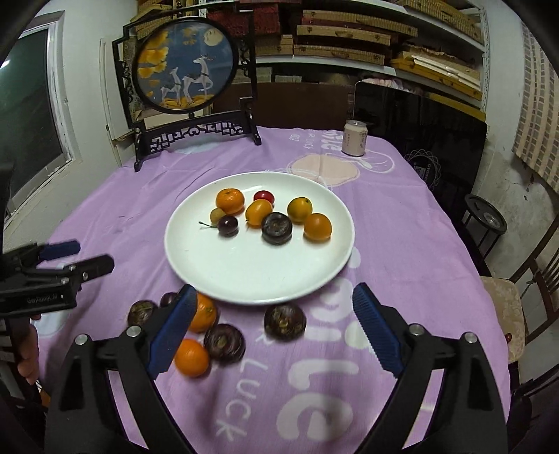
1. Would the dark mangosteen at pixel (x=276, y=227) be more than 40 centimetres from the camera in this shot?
No
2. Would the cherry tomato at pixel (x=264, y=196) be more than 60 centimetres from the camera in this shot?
No
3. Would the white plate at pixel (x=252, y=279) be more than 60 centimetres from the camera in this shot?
No
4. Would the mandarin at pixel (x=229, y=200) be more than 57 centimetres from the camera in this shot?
No
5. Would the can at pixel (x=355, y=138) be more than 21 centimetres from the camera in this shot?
Yes
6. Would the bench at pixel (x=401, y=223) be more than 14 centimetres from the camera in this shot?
Yes
